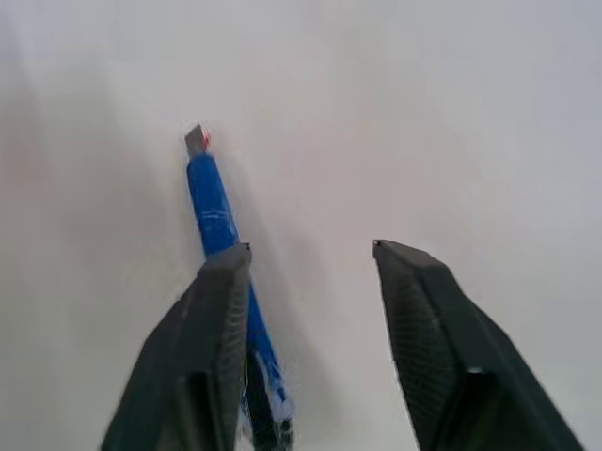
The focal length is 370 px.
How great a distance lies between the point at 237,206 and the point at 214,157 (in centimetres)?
2.7

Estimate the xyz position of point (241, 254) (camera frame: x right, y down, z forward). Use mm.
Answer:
(-13, 7, 90)

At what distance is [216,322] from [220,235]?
3.06 inches

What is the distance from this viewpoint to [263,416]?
0.11 metres

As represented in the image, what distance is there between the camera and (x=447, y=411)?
61 millimetres

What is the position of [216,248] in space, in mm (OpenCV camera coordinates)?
(-29, 9, 138)

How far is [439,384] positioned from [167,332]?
0.05 m

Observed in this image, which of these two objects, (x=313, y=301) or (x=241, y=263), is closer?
(x=241, y=263)

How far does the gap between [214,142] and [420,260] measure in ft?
0.41

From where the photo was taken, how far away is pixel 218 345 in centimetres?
6.2

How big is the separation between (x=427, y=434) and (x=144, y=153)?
160 millimetres

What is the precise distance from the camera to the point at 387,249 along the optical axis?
91 mm

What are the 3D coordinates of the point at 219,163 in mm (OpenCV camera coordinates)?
(-35, -28, 172)

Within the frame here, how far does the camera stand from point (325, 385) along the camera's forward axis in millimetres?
121

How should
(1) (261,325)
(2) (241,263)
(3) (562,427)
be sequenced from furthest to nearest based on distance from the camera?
1. (1) (261,325)
2. (2) (241,263)
3. (3) (562,427)

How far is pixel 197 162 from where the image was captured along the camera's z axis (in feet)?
0.51

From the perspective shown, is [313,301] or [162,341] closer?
[162,341]

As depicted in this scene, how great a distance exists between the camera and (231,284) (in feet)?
0.24

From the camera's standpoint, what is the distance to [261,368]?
0.11 meters

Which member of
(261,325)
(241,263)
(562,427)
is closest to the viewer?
(562,427)

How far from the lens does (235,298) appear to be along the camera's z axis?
0.242ft

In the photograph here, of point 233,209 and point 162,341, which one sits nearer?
point 162,341

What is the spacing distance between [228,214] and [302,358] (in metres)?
0.06
